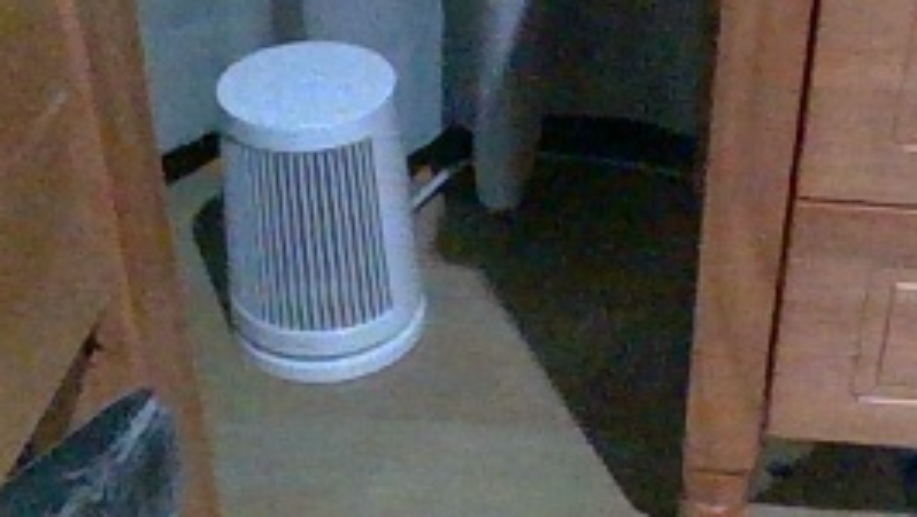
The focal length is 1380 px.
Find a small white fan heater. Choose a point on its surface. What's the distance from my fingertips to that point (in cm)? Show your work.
Where the fingertips would meet: at (719, 453), depth ≈ 10.2 cm
Small white fan heater: at (318, 239), depth ≈ 87.8 cm
Ahead = object depth − fingertip depth = 87.8 − 10.2 = 77.6 cm
Right of the fingertips ≈ -18.7 cm
Down from the fingertips ≈ 2.7 cm
Total distance = √(ahead² + right² + down²) = √(77.6² + (-18.7)² + 2.7²) = 79.9 cm
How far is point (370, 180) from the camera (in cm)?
87.4
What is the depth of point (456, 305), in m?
0.986
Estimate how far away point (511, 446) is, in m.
0.865
